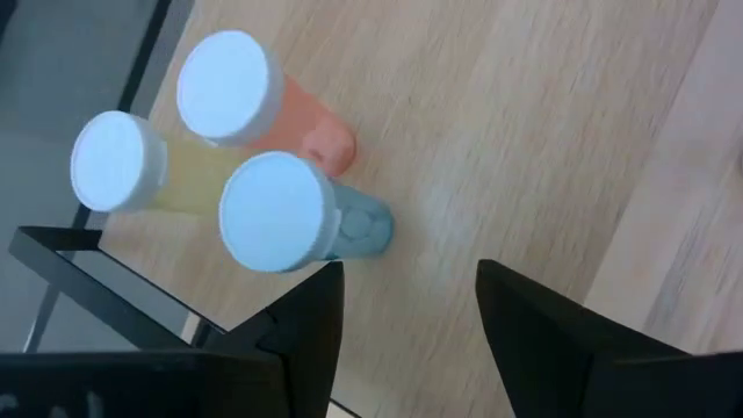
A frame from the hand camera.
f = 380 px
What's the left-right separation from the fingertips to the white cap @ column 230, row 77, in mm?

Left 43mm.

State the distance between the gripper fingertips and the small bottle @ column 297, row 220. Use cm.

4.6cm.

